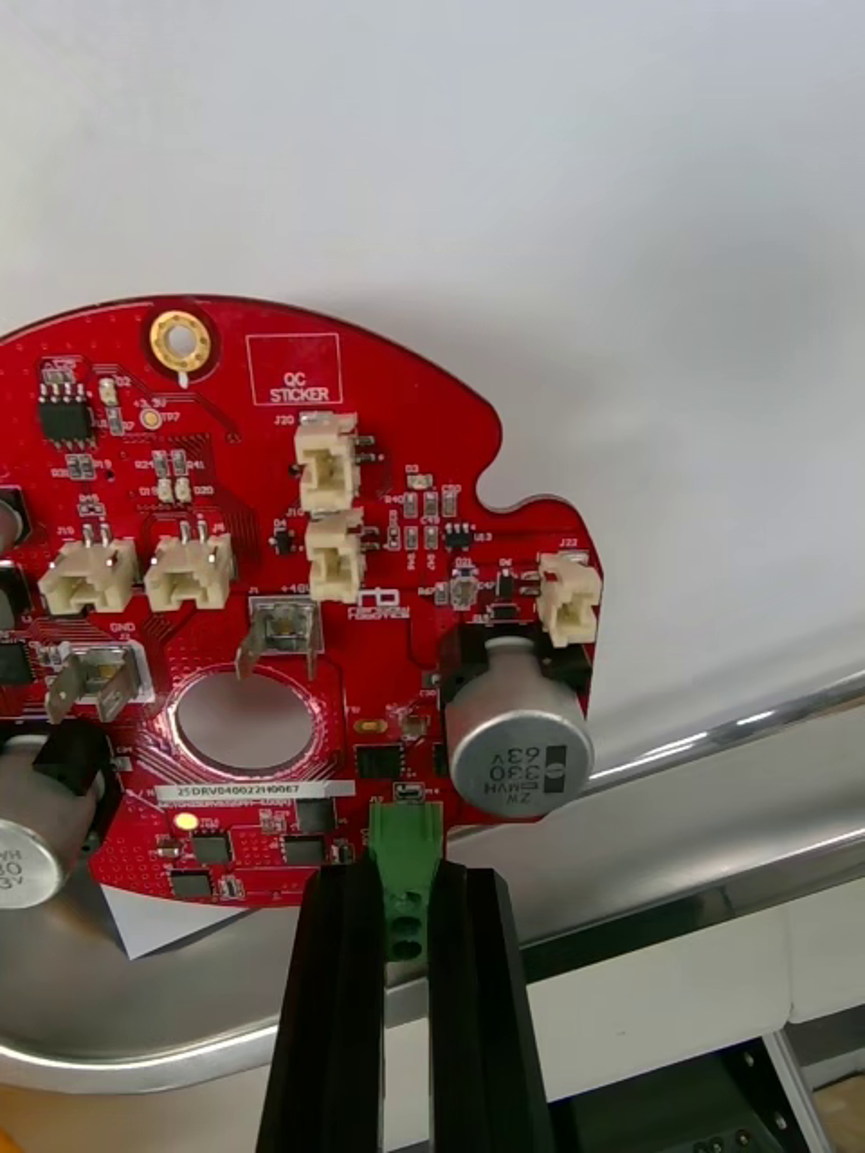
Set the gripper width for the white-outlined box: how wide is it? Report lengths in inches. Just the number.
0.4
Figure out whether the narrow white label strip or the white-outlined box is nearer the camera.
white-outlined box
Range to the silver cylindrical capacitor? Report lengths in inches. Just the number.
3.5
how far away is the round red circuit board from the camera in this shot
Report lengths in inches. Just the number.
3.9
